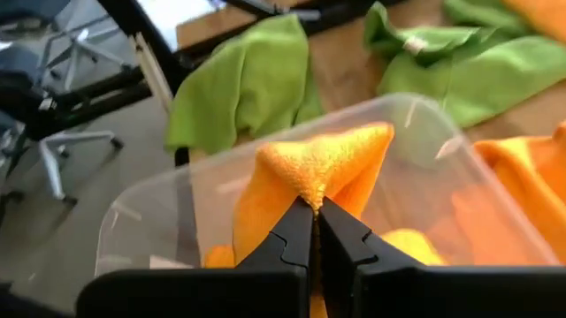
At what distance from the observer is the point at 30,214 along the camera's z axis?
1524 mm

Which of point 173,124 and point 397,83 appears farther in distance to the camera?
point 173,124

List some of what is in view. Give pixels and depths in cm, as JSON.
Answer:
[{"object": "orange towel", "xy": [323, 168], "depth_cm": 10.6}]

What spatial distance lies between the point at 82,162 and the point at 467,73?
6.202 feet

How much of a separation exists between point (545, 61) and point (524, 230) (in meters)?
0.304

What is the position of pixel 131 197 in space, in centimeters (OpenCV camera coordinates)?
(-11.8, 2.8, 21.5)

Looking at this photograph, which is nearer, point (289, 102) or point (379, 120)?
point (379, 120)

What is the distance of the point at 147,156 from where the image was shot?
1.539 metres

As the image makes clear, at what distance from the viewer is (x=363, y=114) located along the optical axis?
0.687ft

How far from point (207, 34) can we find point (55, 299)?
1402 millimetres

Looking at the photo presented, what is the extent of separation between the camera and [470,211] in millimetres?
296

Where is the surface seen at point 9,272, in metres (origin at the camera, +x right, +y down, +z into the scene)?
(-1.344, 0.542, 1.373)

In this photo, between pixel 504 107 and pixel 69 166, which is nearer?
pixel 504 107

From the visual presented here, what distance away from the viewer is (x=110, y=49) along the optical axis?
2039mm

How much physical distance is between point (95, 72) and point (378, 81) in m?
2.229

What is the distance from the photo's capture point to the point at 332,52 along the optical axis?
1.504 feet

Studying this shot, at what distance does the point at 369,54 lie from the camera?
438 millimetres

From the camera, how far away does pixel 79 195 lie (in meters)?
1.507
